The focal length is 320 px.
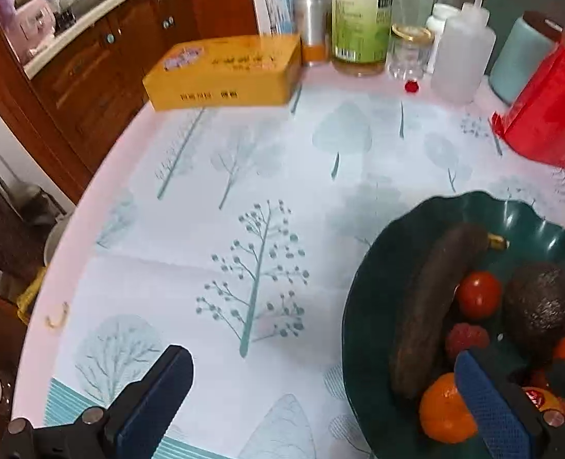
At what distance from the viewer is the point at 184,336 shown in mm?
218

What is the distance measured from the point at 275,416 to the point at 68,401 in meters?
0.187

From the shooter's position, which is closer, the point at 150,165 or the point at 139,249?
the point at 139,249

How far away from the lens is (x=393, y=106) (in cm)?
32.6

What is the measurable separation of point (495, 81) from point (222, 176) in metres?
0.378

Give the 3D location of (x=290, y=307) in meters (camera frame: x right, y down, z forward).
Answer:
(0.005, 0.055, 0.221)

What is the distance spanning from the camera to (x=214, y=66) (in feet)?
1.061

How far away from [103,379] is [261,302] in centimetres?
14.9

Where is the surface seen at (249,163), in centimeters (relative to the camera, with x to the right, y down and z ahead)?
(-3.2, -6.3, 29.7)

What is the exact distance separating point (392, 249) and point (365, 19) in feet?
0.857

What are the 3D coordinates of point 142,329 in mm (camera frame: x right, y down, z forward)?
(-112, 76, 224)

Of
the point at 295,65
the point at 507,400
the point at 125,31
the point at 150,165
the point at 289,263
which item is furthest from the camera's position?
the point at 125,31

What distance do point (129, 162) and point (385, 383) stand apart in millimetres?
333

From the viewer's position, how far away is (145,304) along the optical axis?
0.772 ft

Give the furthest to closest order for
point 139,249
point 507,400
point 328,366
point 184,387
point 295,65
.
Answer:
point 295,65
point 139,249
point 328,366
point 184,387
point 507,400

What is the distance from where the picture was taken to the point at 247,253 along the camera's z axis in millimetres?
248

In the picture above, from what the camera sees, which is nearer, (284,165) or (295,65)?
(284,165)

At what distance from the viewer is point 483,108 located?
32.0cm

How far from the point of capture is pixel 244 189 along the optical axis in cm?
28.1

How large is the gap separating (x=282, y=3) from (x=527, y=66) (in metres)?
0.322

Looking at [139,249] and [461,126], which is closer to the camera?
[139,249]

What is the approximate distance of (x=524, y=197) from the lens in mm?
247

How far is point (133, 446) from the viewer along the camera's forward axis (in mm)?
64
